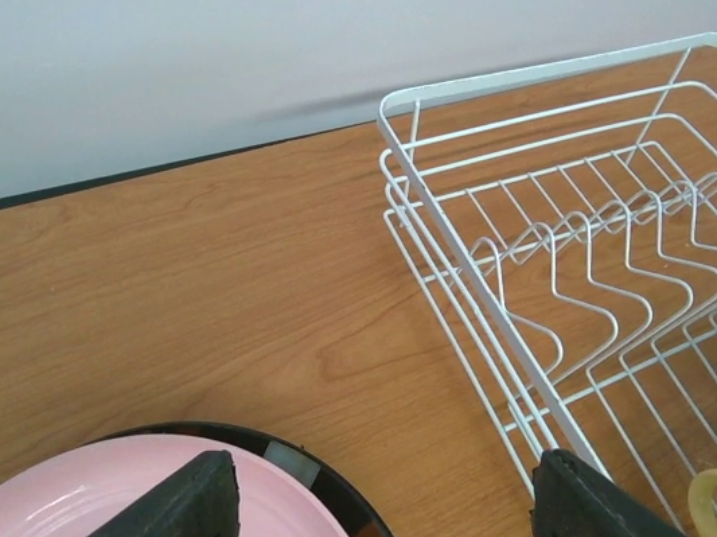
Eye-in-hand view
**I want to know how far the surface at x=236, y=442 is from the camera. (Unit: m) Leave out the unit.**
0.248

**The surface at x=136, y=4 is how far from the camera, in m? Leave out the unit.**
0.334

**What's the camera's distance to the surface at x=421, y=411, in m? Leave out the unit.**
0.328

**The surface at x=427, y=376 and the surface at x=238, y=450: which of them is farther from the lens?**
surface at x=427, y=376

